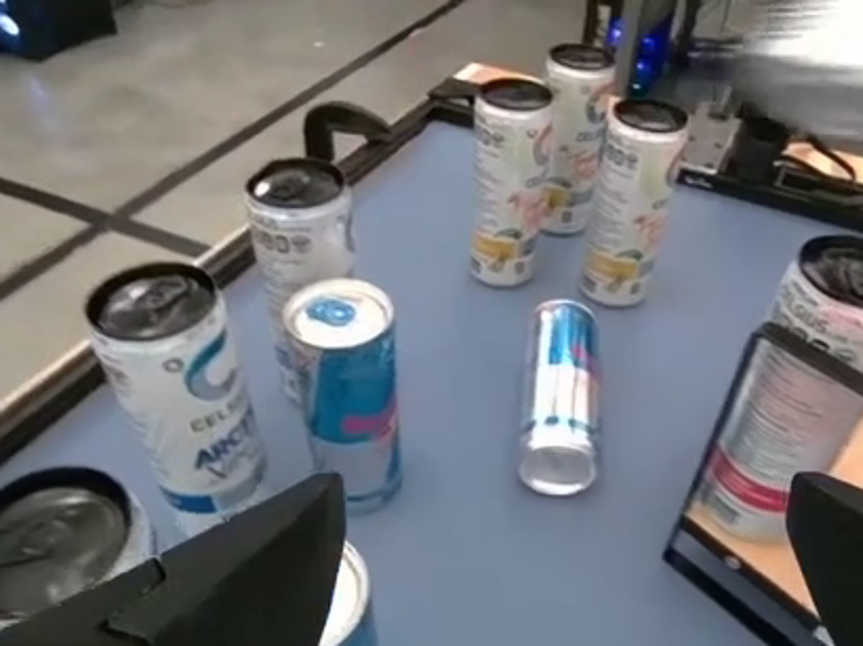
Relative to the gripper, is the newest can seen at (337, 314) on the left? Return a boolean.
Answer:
True
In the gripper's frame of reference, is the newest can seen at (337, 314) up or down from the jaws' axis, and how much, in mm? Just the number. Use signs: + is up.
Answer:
-24
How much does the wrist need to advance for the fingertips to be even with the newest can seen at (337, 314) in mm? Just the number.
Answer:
221
